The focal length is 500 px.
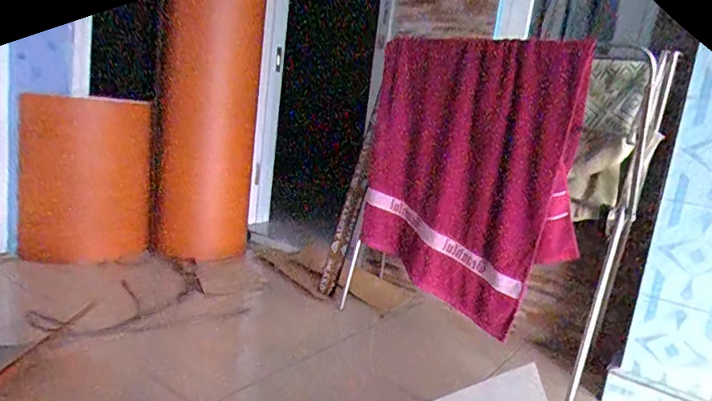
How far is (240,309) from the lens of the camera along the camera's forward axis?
148.5 centimetres

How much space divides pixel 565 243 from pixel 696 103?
0.435 m

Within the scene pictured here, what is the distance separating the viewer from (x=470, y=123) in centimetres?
139.6

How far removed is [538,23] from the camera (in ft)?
5.422

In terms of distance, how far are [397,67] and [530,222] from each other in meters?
0.597

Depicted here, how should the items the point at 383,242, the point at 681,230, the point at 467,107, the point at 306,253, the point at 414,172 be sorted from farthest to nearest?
1. the point at 306,253
2. the point at 383,242
3. the point at 414,172
4. the point at 467,107
5. the point at 681,230

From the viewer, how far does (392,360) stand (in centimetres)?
162.2

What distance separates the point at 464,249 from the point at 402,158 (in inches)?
14.93

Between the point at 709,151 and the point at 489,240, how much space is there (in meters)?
0.548

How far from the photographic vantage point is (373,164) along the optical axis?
5.472ft

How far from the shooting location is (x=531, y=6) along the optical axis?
160.3 cm

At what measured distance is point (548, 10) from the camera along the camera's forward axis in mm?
1632

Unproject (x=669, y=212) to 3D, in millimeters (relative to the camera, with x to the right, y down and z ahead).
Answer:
(760, 30, 1213)

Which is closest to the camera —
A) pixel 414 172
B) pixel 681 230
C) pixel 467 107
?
pixel 681 230

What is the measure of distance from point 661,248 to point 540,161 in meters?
0.356

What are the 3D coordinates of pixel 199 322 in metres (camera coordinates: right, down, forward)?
(-0.448, 0.350, 1.428)

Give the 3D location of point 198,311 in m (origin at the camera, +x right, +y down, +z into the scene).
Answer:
(-0.453, 0.319, 1.436)

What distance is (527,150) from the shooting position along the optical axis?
1.304 metres

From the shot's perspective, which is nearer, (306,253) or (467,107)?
(467,107)

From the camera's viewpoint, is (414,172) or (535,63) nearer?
(535,63)

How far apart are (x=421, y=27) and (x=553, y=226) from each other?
774mm

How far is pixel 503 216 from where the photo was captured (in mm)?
1350

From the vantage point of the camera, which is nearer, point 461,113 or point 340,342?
point 461,113
